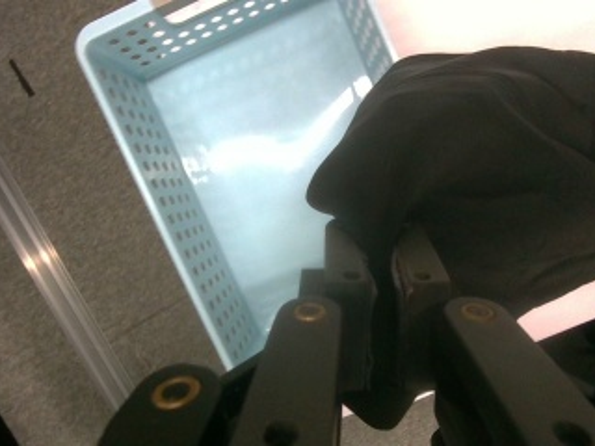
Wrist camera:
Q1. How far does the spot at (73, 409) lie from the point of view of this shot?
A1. Depth: 1.091 m.

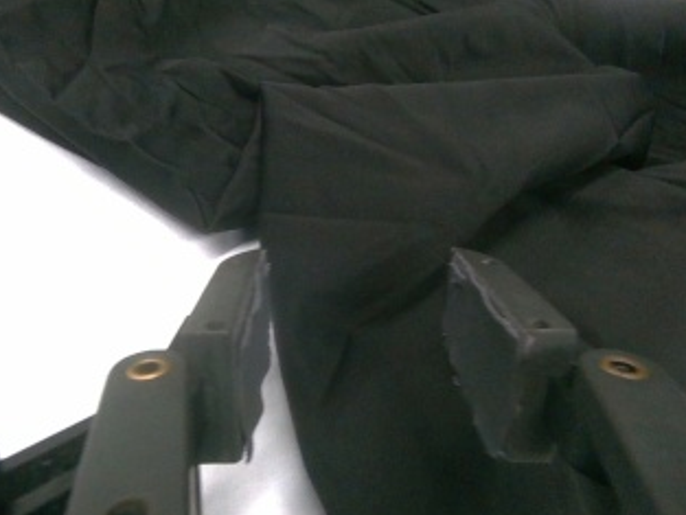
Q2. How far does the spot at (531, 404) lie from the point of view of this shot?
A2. Depth: 0.068 m.

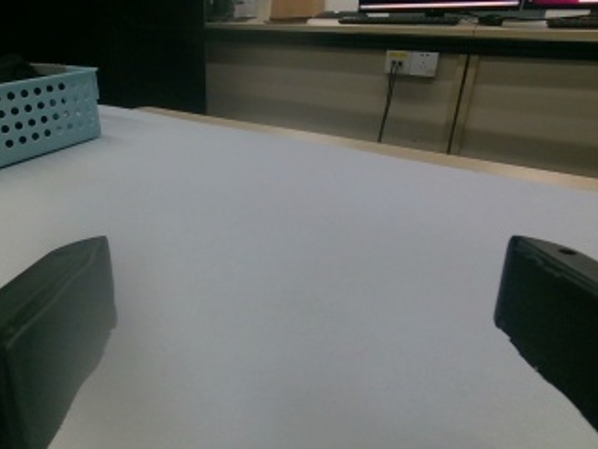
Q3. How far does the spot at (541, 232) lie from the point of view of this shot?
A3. Depth: 0.321 m.

